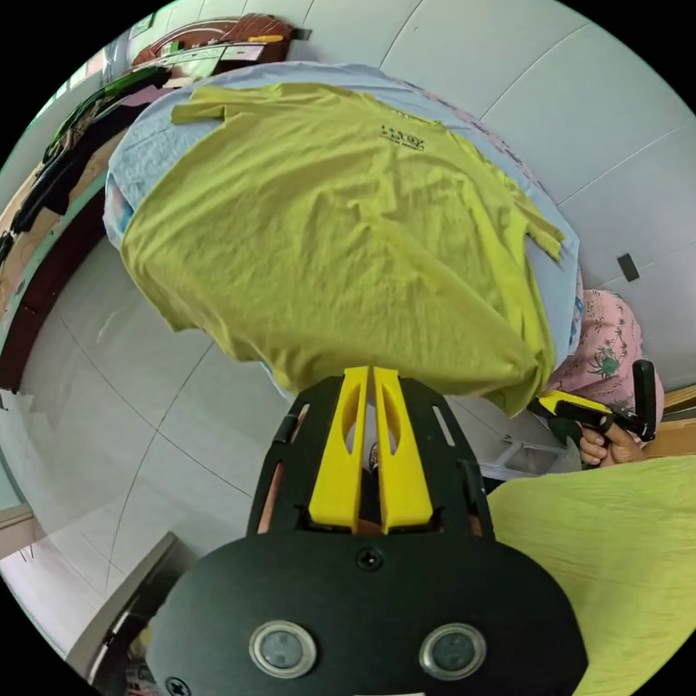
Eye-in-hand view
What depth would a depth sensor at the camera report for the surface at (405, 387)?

10.4 centimetres

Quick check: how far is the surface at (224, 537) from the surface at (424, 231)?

136.4 centimetres

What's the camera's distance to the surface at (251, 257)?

24.0 centimetres

